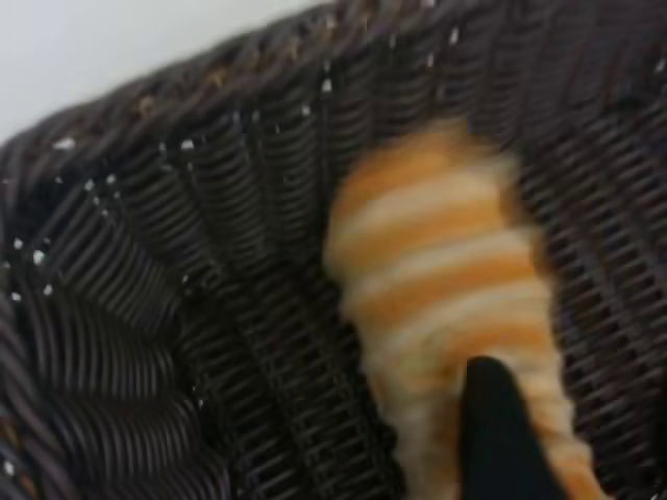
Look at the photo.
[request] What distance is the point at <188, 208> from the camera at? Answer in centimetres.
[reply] 24.4 centimetres.
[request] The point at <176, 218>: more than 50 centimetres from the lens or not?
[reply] No.
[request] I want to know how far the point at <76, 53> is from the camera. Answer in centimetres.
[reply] 27.8 centimetres.
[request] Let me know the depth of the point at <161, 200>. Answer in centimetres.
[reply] 23.8 centimetres.
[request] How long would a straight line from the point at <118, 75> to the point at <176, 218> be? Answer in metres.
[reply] 0.079 metres.
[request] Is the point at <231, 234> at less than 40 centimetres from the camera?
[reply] Yes.
